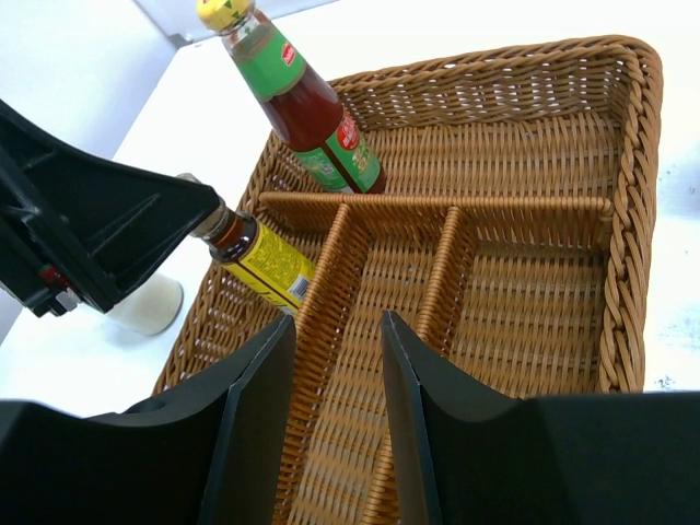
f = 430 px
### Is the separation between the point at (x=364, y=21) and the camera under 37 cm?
no

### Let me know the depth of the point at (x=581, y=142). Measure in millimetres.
301 mm

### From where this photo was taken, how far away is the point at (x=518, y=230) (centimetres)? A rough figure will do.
27 cm

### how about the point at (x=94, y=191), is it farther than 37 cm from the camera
no

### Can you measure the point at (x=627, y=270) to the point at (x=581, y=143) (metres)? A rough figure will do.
0.13 m

